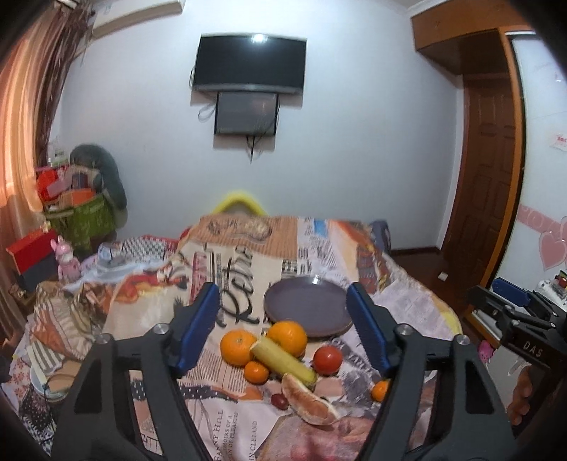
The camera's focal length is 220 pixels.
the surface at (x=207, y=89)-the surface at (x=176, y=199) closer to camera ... surface at (x=207, y=89)
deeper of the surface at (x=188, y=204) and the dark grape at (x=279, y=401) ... surface at (x=188, y=204)
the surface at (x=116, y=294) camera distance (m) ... 0.35
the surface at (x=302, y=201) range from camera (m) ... 1.58
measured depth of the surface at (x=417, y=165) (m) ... 1.64
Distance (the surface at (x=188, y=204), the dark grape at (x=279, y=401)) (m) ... 1.44
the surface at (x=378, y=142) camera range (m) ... 1.51
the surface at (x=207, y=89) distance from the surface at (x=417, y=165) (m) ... 1.79
